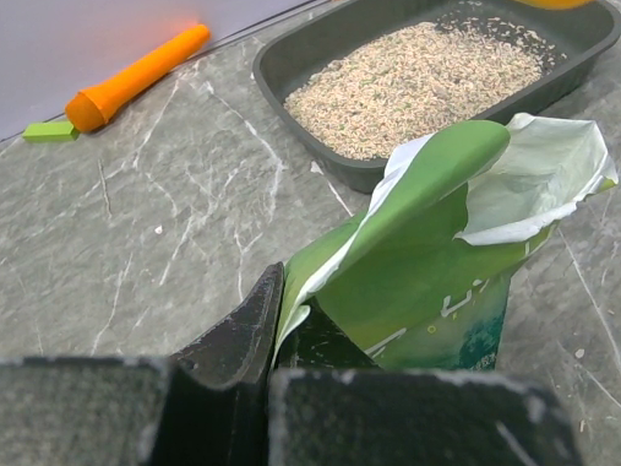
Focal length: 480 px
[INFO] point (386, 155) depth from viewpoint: 50.3 cm
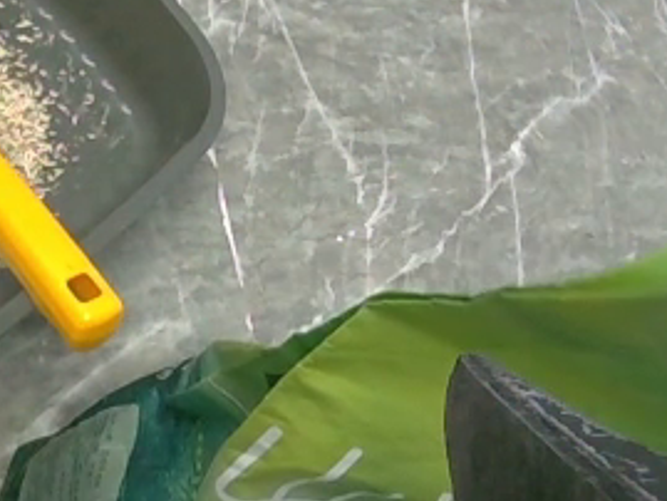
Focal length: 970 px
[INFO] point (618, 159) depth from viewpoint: 72.1 cm
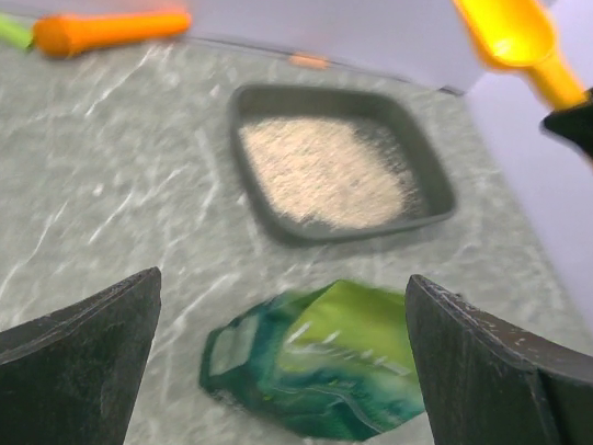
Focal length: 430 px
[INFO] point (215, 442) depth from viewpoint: 41.4 cm
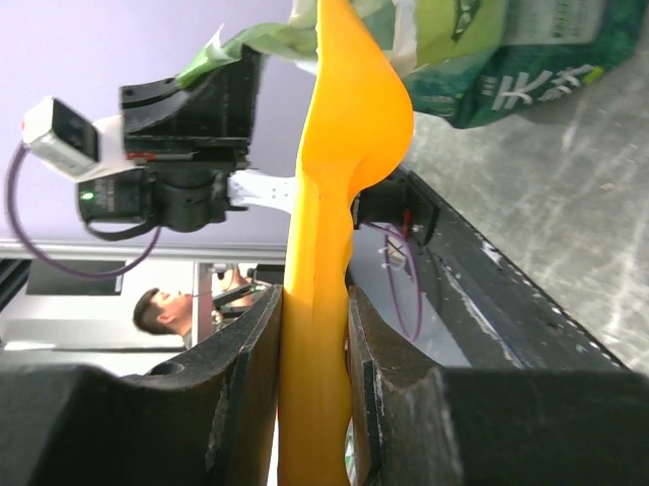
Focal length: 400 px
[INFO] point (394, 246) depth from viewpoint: 61.5 cm
